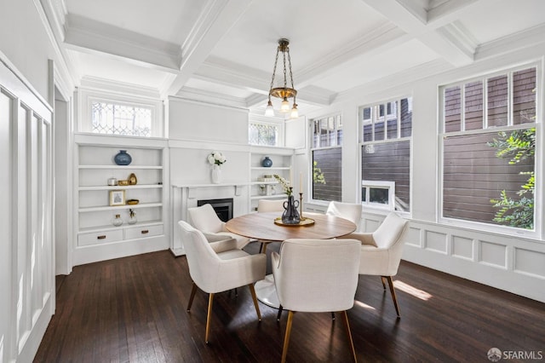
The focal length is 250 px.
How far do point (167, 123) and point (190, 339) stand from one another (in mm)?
3337

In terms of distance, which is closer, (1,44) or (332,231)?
(1,44)

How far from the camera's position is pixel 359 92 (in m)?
4.25

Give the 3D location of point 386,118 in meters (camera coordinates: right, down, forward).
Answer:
(1.84, -1.03, 4.04)

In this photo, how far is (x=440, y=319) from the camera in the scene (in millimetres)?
2248

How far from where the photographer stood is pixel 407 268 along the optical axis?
11.2 ft

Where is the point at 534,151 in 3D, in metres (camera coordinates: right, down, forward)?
(2.83, -0.33, 2.70)

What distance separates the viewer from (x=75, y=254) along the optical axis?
11.5ft

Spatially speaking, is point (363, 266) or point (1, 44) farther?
point (363, 266)

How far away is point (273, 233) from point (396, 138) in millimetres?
2783

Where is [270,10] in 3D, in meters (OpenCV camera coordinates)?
(-0.02, -1.50, 2.19)

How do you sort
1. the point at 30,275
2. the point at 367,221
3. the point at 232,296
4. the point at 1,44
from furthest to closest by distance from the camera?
1. the point at 367,221
2. the point at 232,296
3. the point at 30,275
4. the point at 1,44

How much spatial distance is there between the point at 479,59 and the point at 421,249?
2480 mm

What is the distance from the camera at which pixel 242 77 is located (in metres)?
3.51

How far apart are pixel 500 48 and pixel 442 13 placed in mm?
1352

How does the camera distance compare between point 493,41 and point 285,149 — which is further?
point 285,149

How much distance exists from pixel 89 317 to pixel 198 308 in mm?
956

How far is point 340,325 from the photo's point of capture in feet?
7.06

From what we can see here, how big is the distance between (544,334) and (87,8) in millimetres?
4723

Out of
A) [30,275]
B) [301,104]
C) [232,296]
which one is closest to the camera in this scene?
[30,275]

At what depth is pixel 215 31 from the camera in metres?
2.22

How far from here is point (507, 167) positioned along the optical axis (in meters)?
2.90

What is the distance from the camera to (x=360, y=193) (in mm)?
4395
